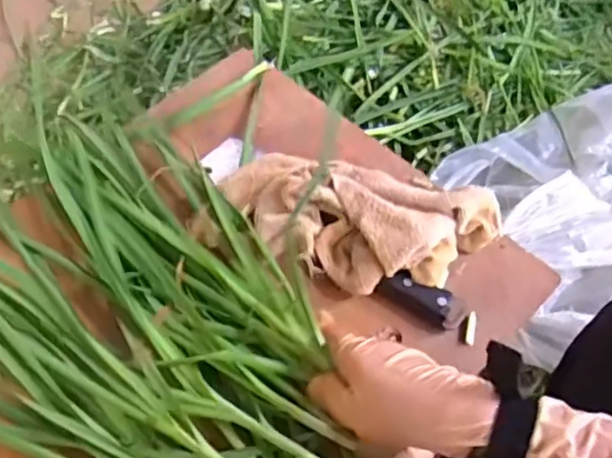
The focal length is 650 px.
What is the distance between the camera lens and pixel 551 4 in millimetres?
1153

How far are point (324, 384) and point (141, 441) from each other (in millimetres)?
137

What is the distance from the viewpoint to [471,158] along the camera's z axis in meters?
0.859

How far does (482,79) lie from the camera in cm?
98.6

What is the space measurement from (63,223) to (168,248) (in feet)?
0.331

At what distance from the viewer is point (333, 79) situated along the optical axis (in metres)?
0.987

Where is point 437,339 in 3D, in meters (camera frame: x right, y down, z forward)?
(0.104, 0.088, 0.512)

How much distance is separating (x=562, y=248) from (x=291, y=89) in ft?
1.163

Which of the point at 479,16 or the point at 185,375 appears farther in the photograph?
the point at 479,16

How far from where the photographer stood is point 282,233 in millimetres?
518

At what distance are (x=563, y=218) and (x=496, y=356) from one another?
0.460 meters

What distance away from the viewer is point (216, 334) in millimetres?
483

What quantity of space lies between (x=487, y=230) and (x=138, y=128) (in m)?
0.340

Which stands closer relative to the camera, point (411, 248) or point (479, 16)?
point (411, 248)

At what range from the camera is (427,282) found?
51.8 cm

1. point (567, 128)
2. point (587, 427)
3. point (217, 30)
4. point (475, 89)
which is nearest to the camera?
point (587, 427)

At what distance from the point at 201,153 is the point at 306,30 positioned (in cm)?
46.9

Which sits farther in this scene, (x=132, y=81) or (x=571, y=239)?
(x=132, y=81)

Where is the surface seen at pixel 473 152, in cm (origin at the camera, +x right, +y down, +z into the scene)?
(21.8, -9.9, 86.0)

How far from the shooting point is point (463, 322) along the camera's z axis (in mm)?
518

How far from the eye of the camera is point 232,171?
0.601 metres

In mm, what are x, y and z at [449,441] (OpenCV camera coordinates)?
(83, 123, 370)

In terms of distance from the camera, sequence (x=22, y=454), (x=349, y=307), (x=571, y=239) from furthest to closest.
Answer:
(x=571, y=239), (x=349, y=307), (x=22, y=454)
